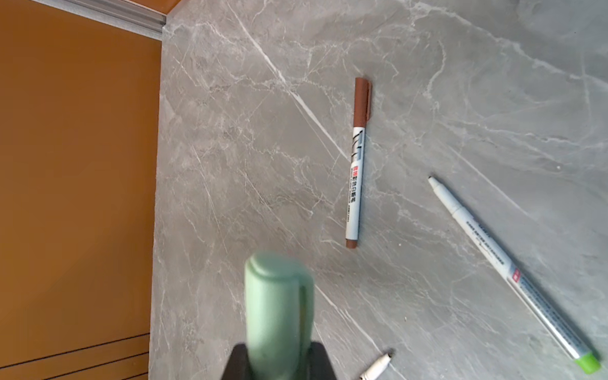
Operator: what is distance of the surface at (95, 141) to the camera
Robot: approximately 0.633 m
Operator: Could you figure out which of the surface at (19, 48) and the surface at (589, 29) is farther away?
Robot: the surface at (19, 48)
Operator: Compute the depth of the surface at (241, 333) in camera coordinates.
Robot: approximately 0.437 m
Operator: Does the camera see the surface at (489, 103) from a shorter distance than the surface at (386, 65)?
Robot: yes
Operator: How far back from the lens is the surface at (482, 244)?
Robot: approximately 0.232 m
